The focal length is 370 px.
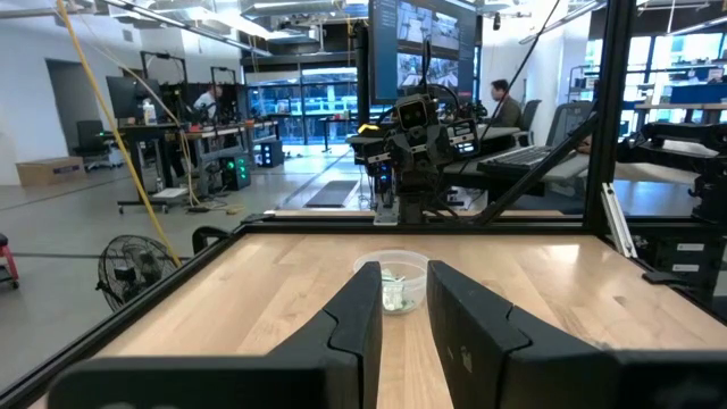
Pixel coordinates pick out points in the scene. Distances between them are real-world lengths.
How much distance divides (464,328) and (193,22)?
20.321 feet

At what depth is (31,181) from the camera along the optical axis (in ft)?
17.220

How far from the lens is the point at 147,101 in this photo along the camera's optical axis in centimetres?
426.6

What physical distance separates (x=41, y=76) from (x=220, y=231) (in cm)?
662.0

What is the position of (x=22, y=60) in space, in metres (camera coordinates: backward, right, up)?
(-5.095, -4.803, 2.063)

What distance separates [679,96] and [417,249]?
4253 mm

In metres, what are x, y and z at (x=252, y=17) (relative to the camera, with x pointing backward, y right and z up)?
(-5.229, -1.623, 2.733)

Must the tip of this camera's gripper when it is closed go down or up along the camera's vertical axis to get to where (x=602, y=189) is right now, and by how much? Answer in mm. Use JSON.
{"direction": "up", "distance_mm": 56}

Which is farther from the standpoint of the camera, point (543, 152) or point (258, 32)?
point (258, 32)

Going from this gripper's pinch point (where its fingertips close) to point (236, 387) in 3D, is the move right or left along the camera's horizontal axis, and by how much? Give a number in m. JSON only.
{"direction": "left", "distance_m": 0.023}

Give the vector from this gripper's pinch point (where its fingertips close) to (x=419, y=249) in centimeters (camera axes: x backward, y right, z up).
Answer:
(-57.4, 8.9, -5.7)

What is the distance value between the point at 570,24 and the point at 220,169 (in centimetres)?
491.4

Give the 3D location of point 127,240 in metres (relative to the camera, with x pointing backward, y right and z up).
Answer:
(-1.667, -1.089, -0.145)

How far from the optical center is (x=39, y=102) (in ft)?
17.281

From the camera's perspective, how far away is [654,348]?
0.384 metres

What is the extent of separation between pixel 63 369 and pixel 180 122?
453.2 centimetres

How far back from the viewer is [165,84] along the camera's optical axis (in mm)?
4309

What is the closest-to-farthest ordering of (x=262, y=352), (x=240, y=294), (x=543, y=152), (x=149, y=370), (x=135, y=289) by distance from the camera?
(x=149, y=370) → (x=262, y=352) → (x=240, y=294) → (x=543, y=152) → (x=135, y=289)

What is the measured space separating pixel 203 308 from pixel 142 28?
615.5 centimetres

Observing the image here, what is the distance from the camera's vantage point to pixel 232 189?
497.6 cm

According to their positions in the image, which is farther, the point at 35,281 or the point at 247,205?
the point at 247,205

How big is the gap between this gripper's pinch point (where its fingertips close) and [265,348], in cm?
34.8

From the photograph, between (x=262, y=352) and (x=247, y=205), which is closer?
(x=262, y=352)

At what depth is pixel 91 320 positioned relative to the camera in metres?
2.051

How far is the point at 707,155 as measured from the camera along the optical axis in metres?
0.697

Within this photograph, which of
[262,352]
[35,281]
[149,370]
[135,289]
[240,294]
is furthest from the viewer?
[35,281]

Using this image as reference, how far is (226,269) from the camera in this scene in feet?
2.027
